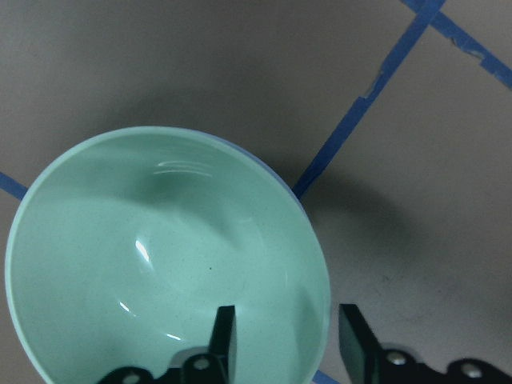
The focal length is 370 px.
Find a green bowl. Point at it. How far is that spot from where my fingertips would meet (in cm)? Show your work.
Where the fingertips would meet: at (286, 326), depth ≈ 16.0 cm
Green bowl: at (152, 227), depth ≈ 23.7 cm
Ahead = object depth - fingertip depth = 23.7 - 16.0 = 7.7 cm
Right of the fingertips ≈ -8.0 cm
Down from the fingertips ≈ -3.6 cm
Distance = √(ahead² + right² + down²) = √(7.7² + (-8.0)² + (-3.6)²) = 11.7 cm
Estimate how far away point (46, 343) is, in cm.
18.8
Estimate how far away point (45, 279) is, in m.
0.193
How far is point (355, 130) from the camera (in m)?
0.237
